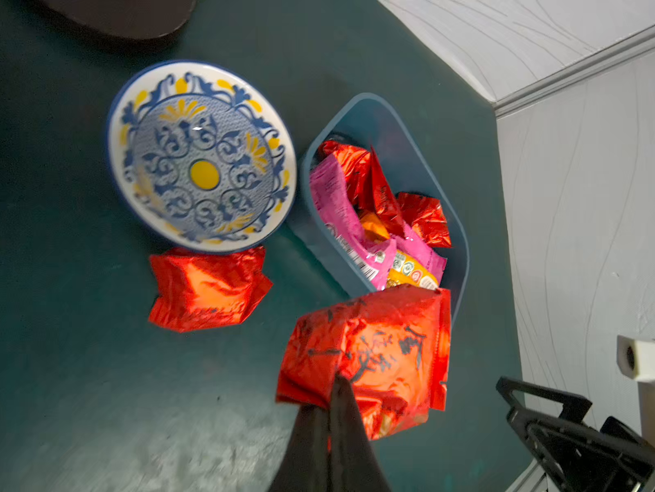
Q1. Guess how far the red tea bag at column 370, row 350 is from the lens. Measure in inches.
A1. 3.5 in.

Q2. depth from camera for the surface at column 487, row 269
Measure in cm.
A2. 51.4 cm.

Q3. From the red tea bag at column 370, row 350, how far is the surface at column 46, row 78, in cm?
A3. 24.7 cm.

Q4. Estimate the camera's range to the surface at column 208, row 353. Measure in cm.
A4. 21.6 cm.

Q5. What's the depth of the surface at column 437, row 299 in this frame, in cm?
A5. 11.1 cm.

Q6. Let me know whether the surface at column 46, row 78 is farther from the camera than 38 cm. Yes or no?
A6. No.

